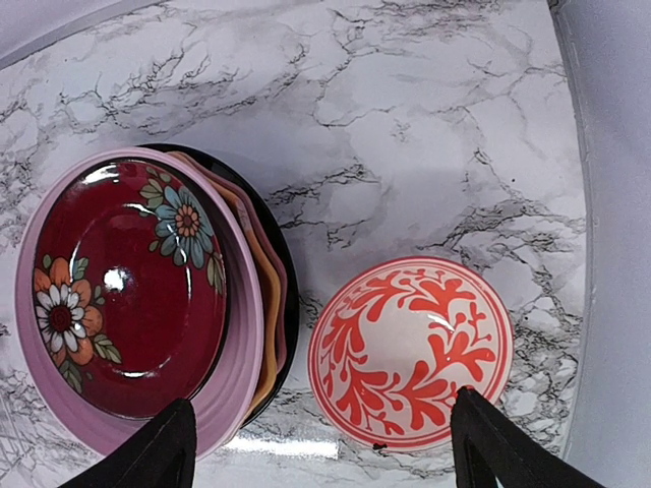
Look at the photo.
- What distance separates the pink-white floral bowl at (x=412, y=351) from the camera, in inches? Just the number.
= 8.6
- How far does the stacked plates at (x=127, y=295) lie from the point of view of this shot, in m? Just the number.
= 0.191
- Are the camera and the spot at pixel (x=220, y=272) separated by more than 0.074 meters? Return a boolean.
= True
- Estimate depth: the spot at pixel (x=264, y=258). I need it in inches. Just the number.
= 6.9
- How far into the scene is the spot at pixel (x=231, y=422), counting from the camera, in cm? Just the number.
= 16.0
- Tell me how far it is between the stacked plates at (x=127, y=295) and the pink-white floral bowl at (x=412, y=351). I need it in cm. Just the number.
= 18.5
